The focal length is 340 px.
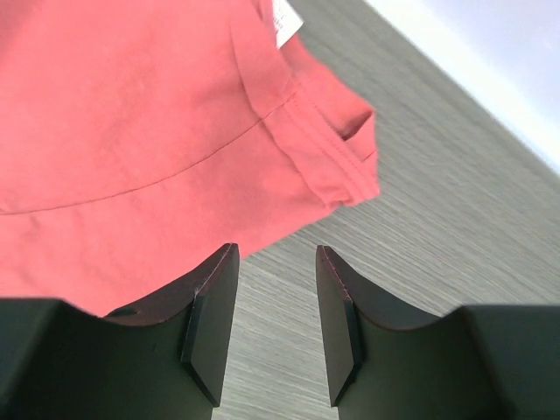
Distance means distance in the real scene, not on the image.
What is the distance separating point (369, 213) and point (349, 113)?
76mm

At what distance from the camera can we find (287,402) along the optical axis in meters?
0.264

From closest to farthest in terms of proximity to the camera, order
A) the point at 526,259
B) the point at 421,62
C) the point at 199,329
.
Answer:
the point at 199,329
the point at 421,62
the point at 526,259

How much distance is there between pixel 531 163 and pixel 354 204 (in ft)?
0.580

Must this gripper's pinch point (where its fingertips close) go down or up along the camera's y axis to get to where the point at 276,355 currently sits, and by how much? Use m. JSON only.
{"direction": "down", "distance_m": 0.091}

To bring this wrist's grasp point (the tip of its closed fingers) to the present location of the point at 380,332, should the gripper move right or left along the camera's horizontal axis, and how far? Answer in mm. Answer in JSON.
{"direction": "right", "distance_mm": 18}

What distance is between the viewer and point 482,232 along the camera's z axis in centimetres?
29.6

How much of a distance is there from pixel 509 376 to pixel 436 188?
0.269m

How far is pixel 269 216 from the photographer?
23.9 centimetres

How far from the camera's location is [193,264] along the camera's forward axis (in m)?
0.229

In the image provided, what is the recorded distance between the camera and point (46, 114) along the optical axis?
0.633ft

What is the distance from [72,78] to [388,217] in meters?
0.231

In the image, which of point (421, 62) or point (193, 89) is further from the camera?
point (421, 62)

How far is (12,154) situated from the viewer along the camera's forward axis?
0.627 ft

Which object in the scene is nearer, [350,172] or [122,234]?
[122,234]

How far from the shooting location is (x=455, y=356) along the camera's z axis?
3.7 cm

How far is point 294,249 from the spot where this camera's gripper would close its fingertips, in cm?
10.0

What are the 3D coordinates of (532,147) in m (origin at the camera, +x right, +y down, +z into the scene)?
(0.221, -0.055, 0.298)

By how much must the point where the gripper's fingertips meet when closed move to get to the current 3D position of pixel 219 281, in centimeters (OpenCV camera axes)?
(-1.6, 0.4, -4.7)

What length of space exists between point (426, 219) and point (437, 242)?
0.024 meters

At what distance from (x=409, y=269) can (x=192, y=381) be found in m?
0.238

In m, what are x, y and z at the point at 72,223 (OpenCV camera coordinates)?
(-0.126, 0.008, 0.204)

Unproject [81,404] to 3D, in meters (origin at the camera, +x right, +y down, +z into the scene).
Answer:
(-0.024, 0.023, 0.040)

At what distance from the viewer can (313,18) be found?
0.229 m

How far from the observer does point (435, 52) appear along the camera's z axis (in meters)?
0.258

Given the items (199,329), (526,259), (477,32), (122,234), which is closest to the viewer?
(199,329)

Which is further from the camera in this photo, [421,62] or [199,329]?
[421,62]
